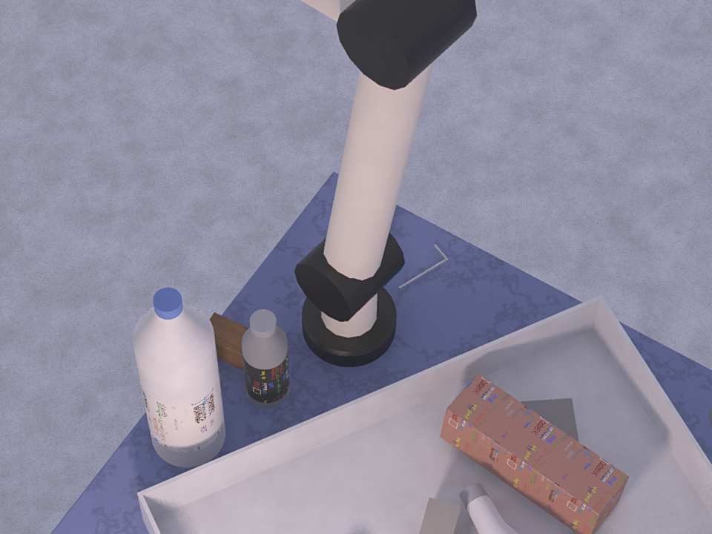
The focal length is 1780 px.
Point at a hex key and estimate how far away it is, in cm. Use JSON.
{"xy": [428, 270], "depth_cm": 223.1}
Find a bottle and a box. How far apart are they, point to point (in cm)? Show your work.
Bottle: pixel (265, 361), depth ≈ 203.1 cm
Box: pixel (532, 456), depth ≈ 201.3 cm
Offset across the image ≈ 32.2 cm
Depth offset = 203.1 - 201.3 = 1.8 cm
Straight-line distance = √(offset across the image² + depth offset²) = √(32.2² + 1.8²) = 32.3 cm
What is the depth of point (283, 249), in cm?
224.9
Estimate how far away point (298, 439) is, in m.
2.06
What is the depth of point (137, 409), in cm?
289.3
